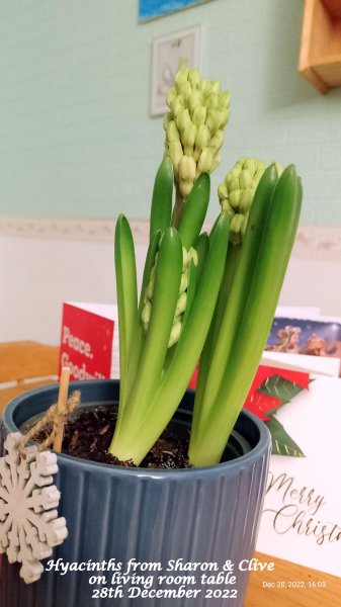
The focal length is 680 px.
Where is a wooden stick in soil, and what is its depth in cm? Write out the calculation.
Location: (62, 408)
Endpoints: (57, 452), (65, 366)
Size in pixels = √((65 − 57)² + (452 − 366)²) = 86 px
Physical size ≈ 4.1 cm
Distance = focal length × physical size ÷ size in pixels = 680 × 4.1 ÷ 86 = 32.4 cm
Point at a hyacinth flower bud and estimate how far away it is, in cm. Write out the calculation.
Location: (194, 129)
Endpoints: (176, 225), (198, 73)
Size in pixels = √((198 − 176)² + (225 − 73)²) = 154 px
Physical size ≈ 8.1 cm
Distance = focal length × physical size ÷ size in pixels = 680 × 8.1 ÷ 154 = 35.8 cm
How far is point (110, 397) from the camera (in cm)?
41.3
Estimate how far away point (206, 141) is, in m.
0.35
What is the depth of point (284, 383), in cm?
45.3
